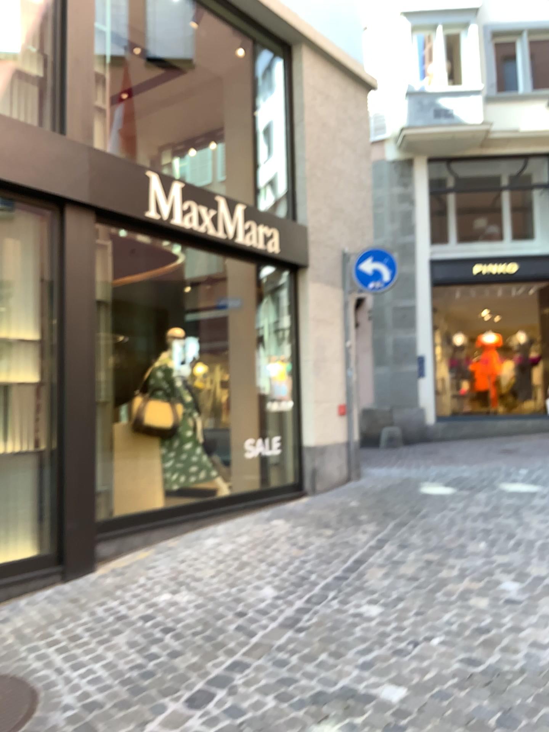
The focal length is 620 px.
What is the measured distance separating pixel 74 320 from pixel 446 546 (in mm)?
3149

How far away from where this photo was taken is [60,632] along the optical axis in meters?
3.46

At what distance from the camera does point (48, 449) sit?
4332 mm

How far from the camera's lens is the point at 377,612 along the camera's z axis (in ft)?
11.3

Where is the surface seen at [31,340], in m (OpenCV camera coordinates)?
(-1.69, -0.16, 4.29)

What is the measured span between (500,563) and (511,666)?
1355 millimetres

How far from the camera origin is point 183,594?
12.7ft

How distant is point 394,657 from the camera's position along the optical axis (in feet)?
9.51

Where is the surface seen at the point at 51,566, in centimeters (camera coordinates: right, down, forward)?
(-158, 143, 438)

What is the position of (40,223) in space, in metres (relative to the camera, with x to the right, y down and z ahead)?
(-1.68, -1.00, 4.41)

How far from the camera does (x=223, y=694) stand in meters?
2.72

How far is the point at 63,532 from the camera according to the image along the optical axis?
440 cm

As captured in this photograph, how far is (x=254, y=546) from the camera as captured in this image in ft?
15.8

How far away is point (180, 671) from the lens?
2.95 meters

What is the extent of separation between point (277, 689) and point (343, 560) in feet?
5.63
